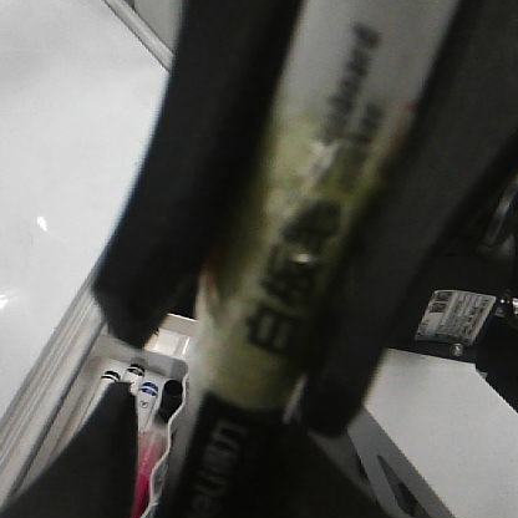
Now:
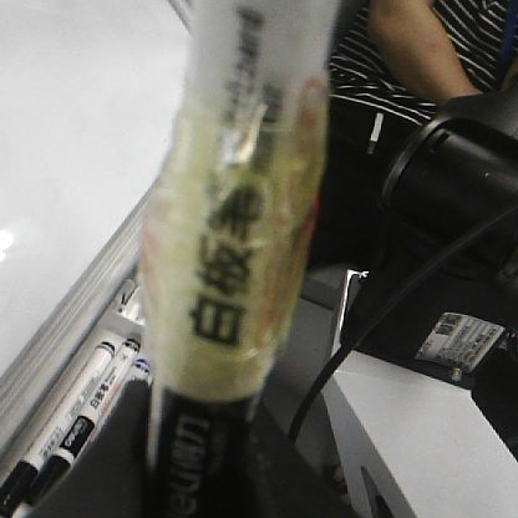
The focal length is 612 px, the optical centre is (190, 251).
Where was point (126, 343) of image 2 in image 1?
[130, 369]
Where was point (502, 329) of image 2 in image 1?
[494, 298]
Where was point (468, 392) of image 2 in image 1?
[472, 365]
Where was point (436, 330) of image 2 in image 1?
[430, 309]
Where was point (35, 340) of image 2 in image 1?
[25, 388]
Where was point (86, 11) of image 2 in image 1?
[36, 49]
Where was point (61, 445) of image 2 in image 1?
hidden
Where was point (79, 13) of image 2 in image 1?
[28, 52]
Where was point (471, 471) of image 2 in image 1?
[488, 445]
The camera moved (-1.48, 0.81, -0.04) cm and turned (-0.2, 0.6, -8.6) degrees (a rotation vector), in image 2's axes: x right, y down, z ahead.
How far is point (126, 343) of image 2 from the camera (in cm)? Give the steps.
Match in image 1: (130, 369)
Lens distortion: small
Without the rotation = (130, 369) rotated by (0.2, -0.6, 8.6) degrees = (107, 356)
Parallax in x = 107 - 126 = -19 px
Pixels from centre = 107 - 190 = -83 px
Depth = (focal length * move right - pixels from centre * move ahead) / parallax = (612 * (-1.48) - (-83) * (-0.04)) / (-19) = (-905.76 - 3.32) / (-19) = -909.08 / (-19) = 47.8 cm
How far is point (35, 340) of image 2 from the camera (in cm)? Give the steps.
Match in image 1: (25, 388)
Lens distortion: small
Without the rotation = (25, 388) rotated by (0.2, -0.6, 8.6) degrees = (0, 359)
Parallax in x = 0 - 35 = -35 px
Pixels from centre = 0 - 190 = -190 px
Depth = (focal length * move right - pixels from centre * move ahead) / parallax = (612 * (-1.48) - (-190) * (-0.04)) / (-35) = (-905.76 - 7.6) / (-35) = -913.36 / (-35) = 26.1 cm
